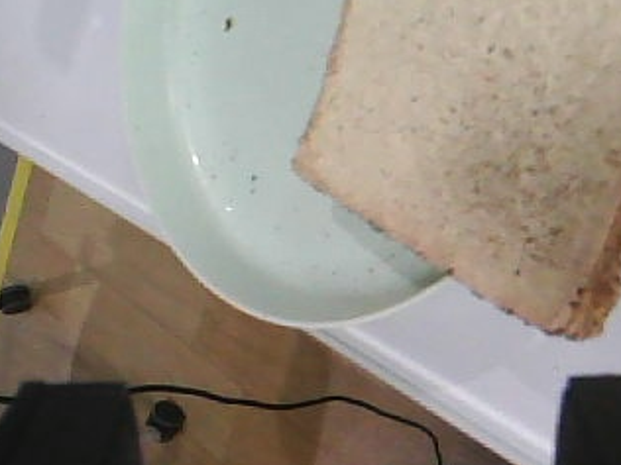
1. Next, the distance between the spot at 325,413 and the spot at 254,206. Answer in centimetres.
103.6 centimetres.
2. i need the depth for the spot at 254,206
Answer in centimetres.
31.1 centimetres.
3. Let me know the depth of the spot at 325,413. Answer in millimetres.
1315 millimetres.
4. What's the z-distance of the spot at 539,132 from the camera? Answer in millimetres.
207 millimetres.
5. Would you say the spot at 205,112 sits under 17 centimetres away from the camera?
No.
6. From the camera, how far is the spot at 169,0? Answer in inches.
13.4 inches.
